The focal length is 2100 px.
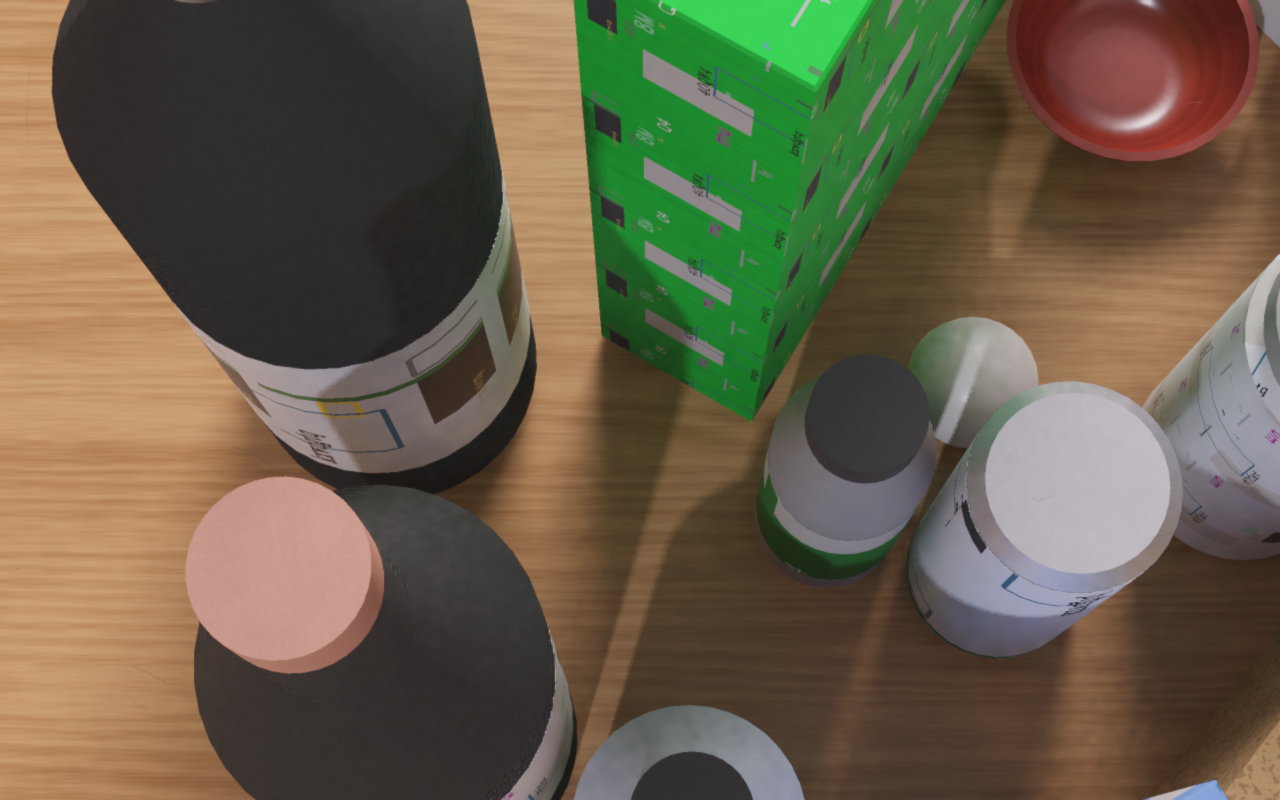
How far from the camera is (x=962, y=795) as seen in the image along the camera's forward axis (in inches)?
24.64

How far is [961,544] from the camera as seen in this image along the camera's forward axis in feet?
1.76

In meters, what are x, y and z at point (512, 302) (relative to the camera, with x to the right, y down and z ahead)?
(-0.034, -0.026, 0.561)

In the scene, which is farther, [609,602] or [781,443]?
[609,602]

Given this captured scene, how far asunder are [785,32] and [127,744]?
1.118 ft

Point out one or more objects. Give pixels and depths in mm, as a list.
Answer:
- bowl (1134, 71): 678 mm
- bottle (373, 649): 368 mm

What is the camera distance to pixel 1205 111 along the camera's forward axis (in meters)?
0.67

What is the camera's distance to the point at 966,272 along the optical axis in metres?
0.67

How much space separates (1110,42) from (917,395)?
21.5 cm

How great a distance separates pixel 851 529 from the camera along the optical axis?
1.809 feet

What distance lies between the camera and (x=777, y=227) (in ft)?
1.57

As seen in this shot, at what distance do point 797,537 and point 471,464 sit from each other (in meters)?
0.11

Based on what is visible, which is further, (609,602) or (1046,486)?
(609,602)

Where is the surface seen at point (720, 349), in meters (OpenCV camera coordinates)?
(0.023, -0.014, 0.598)

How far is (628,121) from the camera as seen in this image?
470 millimetres

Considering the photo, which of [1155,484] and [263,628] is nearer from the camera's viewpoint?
[263,628]

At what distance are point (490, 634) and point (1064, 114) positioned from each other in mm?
326

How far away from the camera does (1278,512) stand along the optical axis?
0.57 m
